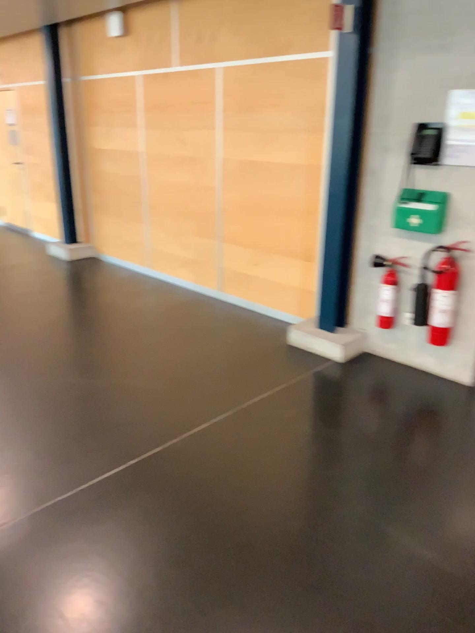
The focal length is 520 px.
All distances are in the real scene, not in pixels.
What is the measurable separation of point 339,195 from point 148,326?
1870mm

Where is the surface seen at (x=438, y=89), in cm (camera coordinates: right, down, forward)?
(121, -133, 315)

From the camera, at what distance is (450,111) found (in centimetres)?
311

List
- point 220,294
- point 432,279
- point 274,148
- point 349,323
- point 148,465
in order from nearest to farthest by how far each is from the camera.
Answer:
point 148,465, point 432,279, point 349,323, point 274,148, point 220,294

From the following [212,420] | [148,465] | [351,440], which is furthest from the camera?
[212,420]

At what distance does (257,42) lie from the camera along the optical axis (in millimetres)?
3975

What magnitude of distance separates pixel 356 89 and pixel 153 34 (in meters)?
2.29

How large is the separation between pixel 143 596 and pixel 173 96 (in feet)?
13.5

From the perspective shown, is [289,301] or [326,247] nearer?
[326,247]

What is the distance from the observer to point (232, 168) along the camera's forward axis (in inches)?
180

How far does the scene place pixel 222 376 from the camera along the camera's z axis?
139 inches

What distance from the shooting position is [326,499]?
2.37m

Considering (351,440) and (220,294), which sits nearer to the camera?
(351,440)

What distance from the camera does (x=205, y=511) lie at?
7.49 feet

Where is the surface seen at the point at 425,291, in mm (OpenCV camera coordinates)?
(1267, -119, 3506)

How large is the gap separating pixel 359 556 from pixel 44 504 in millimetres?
1355

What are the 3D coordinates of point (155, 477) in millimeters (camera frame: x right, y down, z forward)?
(-386, 803, 2504)

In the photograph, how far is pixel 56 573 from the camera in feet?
6.41

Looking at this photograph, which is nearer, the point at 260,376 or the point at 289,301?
the point at 260,376

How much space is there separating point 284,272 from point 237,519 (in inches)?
100.0

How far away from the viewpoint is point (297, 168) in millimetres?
4105

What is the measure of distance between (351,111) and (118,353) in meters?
2.34

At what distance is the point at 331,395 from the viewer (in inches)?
129
